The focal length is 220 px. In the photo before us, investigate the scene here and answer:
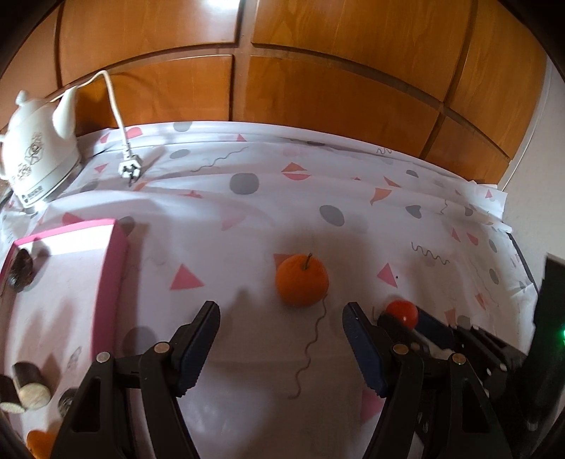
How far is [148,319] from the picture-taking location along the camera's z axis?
0.418 ft

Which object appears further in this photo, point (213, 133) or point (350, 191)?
point (213, 133)

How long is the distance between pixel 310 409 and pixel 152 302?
133 millimetres

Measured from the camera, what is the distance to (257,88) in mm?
272

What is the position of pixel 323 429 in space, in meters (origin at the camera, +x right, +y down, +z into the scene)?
(0.028, 0.119, 0.101)

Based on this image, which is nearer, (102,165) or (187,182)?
(187,182)

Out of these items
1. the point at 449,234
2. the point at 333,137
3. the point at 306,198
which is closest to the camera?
the point at 306,198

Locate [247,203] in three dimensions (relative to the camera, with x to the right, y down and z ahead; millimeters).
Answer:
(-34, -43, 216)

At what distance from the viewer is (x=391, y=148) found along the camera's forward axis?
0.357m

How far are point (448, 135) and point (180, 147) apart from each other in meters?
0.522

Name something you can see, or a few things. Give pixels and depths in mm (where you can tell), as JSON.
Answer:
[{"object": "pink-rimmed tray", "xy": [109, 278], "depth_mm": 120}, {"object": "tomato", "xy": [403, 313], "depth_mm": 150}, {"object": "white kettle", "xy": [39, 155]}, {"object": "stem", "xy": [307, 262], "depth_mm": 148}]

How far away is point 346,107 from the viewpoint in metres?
0.300

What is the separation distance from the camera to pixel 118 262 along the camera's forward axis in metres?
0.140

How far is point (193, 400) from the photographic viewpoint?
0.332 ft

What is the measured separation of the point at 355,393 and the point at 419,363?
84 mm

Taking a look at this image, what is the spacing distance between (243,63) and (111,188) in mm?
260

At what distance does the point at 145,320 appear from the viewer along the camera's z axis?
12.6 cm

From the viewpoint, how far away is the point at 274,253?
188mm
